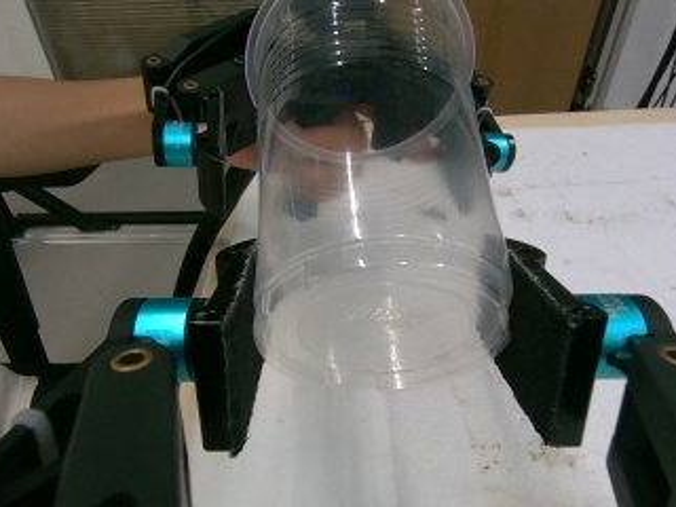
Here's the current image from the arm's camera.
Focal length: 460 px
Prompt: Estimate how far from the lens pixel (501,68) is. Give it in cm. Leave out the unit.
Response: 177.1

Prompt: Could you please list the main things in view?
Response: Clear plastic cup, black grippers, arm, white tabletop

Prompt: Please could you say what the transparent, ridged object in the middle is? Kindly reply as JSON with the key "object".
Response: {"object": "plastic cup"}

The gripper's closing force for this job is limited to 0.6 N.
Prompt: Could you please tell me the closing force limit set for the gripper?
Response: 0.6 N

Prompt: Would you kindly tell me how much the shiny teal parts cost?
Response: Can't tell from the photo

